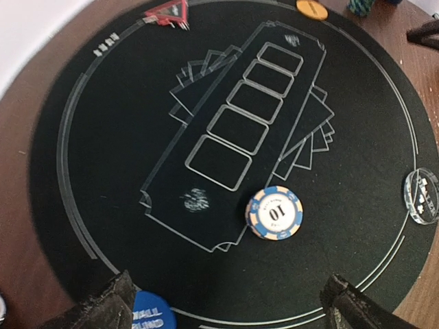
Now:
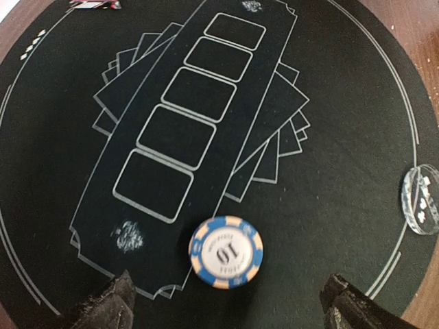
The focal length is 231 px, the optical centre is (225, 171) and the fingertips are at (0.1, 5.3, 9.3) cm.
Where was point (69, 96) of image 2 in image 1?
[147, 89]
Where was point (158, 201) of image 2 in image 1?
[223, 174]
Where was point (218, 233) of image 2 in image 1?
[271, 197]
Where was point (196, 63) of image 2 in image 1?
[253, 79]
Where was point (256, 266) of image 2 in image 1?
[297, 225]
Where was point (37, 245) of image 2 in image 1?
[105, 204]
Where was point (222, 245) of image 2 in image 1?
[273, 206]
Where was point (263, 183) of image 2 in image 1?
[301, 168]
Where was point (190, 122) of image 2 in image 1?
[249, 121]
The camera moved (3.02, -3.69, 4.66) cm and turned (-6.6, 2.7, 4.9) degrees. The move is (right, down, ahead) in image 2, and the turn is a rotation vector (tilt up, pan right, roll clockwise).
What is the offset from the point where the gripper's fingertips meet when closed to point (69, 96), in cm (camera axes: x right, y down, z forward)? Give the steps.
In image 1: (147, 89)
Lens distortion: too large to triangulate
Depth by eye ≈ 15.0 cm
Right of the camera ≈ -12.5 cm
Down from the camera ≈ -6.0 cm
From the fingertips = (right, down, depth) - fingertips = (-12.5, -6.0, 15.0) - (0.1, 5.3, 9.3) = (-12.6, -11.3, 5.7) cm
Between the fingers? no
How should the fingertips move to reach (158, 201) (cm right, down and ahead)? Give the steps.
In image 1: (223, 174)
Lens distortion: small
Corrected for the turn = (223, 174) rotated by (6.6, -2.7, -4.9) degrees = (211, 148)
Parallax in x = 211 - 158 = 53 px
Pixels from centre = 211 - 225 = -14 px
Depth = (focal length × move right - pixels from centre × move ahead) / parallax = (231 × 3.02 - (-14) × 4.66) / 53 = (697.62 - (-65.24)) / 53 = 762.86 / 53 = 14.4 cm
Right of the camera = (x - centre x) × depth / focal length = (158 - 225) × 14.4 / 231 = -4.2 cm
Down from the camera = (y - centre y) × depth / focal length = (201 - 171) × 14.4 / 231 = 1.9 cm
From the fingertips = (right, down, depth) - fingertips = (-4.2, 1.9, 14.4) - (0.1, 5.3, 9.3) = (-4.3, -3.4, 5.1) cm
Between the fingers? no
